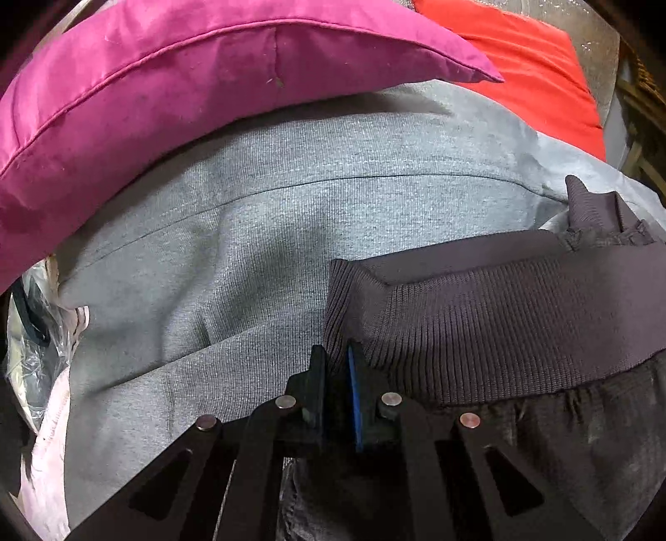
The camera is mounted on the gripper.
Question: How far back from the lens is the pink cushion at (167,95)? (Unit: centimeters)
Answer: 6.3 cm or so.

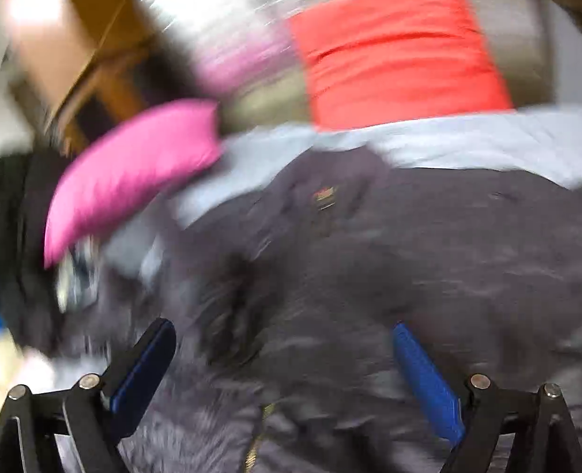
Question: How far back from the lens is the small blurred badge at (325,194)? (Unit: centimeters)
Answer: 32.7 cm or so.

